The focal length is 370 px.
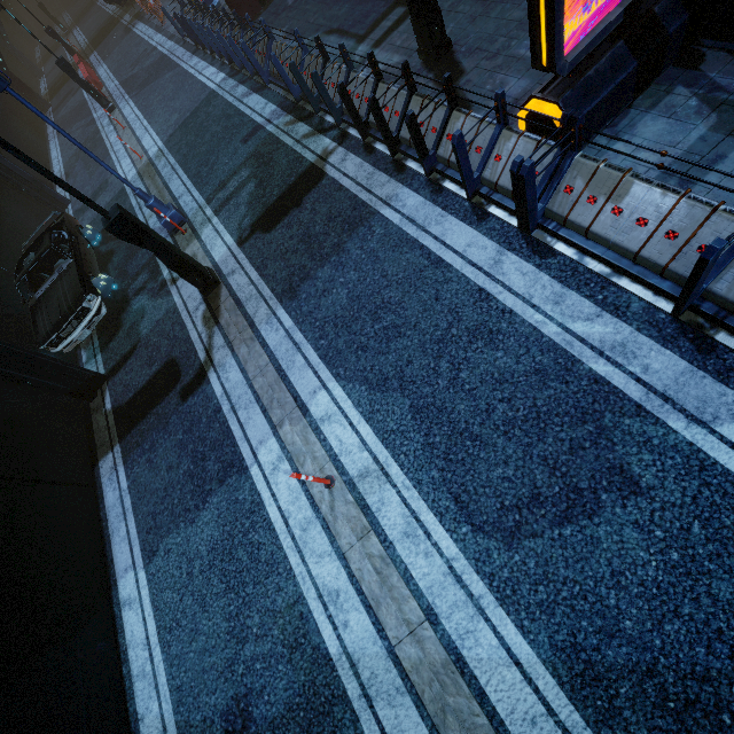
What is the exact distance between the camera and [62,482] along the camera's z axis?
7.80 meters

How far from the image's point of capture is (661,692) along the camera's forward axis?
346 centimetres

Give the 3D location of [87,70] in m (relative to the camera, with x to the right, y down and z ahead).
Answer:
(-16.87, -17.91, 22.17)

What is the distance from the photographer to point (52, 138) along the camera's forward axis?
2273 cm

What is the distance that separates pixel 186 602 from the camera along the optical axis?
6.15 metres

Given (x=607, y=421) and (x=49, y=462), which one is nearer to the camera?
(x=607, y=421)

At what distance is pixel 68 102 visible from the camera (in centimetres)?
2439

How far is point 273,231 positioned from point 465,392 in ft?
20.6

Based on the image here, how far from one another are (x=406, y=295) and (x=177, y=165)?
11297 mm

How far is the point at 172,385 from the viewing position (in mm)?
8430

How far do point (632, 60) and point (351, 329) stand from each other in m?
5.67

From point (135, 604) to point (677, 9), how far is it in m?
12.7

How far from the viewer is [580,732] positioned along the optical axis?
3.59 meters

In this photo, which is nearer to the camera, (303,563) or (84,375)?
(303,563)

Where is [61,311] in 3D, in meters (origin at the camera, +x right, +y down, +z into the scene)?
(-7.42, -1.35, 8.91)

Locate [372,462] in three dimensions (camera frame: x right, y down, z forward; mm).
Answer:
(78, 1457, 5582)

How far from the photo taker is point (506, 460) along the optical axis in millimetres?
4770

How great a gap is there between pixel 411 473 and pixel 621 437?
2628mm

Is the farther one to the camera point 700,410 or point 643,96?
point 643,96

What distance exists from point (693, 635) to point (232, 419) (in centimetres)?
702

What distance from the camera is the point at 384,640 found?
4.66m

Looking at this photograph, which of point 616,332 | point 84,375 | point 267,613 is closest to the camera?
point 616,332

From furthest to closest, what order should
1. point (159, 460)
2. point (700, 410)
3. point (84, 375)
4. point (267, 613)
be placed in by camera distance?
1. point (84, 375)
2. point (159, 460)
3. point (267, 613)
4. point (700, 410)
